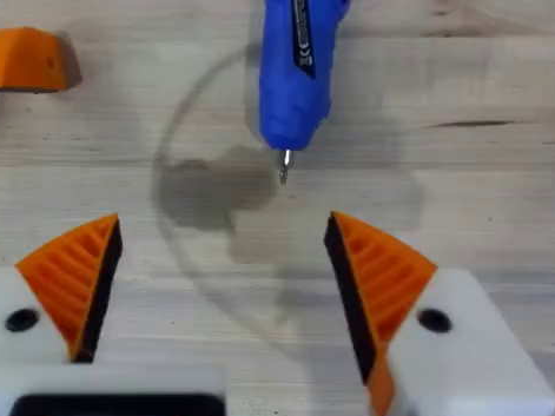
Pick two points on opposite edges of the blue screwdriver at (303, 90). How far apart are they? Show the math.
Real size ~ 4.5 cm
Opposite edges: (259, 87), (329, 92)
Apparent size = sqrt((329 - 259)**2 + (92 - 87)**2) = 70 px
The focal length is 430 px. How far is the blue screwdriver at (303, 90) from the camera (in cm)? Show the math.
Distance from the camera = focal length * real size / apparent size = 430 * 4.5 / 70 = 27.6 cm
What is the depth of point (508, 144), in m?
0.31
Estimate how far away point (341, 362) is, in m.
0.36
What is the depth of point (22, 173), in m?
0.34
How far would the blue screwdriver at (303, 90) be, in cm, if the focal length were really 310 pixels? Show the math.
Distance from the camera = focal length * real size / apparent size = 310 * 4.5 / 70 = 19.9 cm
